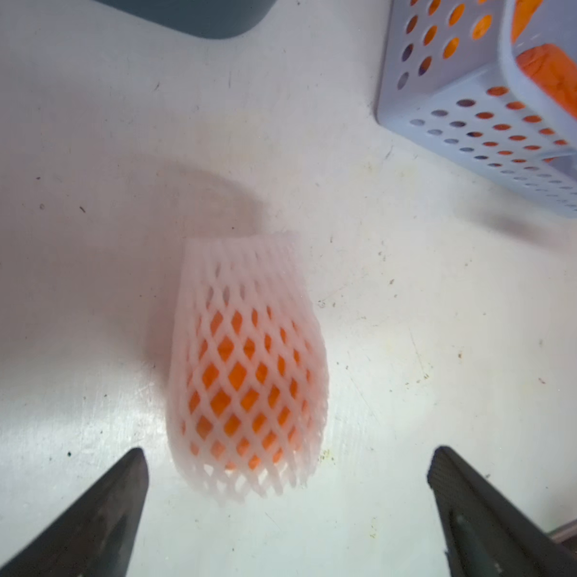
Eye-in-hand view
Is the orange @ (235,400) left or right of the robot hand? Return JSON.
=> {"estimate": "left"}
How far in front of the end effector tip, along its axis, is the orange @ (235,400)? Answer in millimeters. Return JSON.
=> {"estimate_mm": 19}
